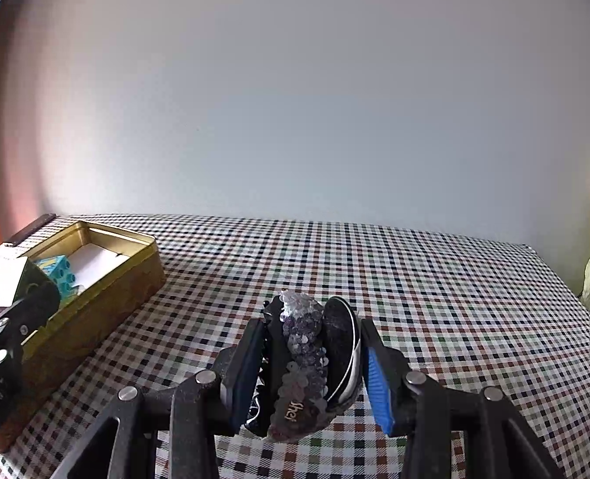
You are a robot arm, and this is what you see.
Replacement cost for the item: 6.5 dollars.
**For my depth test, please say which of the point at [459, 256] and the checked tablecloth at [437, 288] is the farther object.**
the point at [459, 256]

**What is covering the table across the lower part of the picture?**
A checked tablecloth

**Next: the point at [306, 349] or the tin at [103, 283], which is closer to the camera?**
the point at [306, 349]

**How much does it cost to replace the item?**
Replacing the item costs 6.5 dollars.

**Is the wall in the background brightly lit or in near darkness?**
Fairly brightly lit

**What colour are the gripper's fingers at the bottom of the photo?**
The gripper's fingers are mostly black.

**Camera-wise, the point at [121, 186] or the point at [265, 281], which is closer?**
the point at [265, 281]

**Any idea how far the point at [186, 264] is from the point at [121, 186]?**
about 25.4 cm

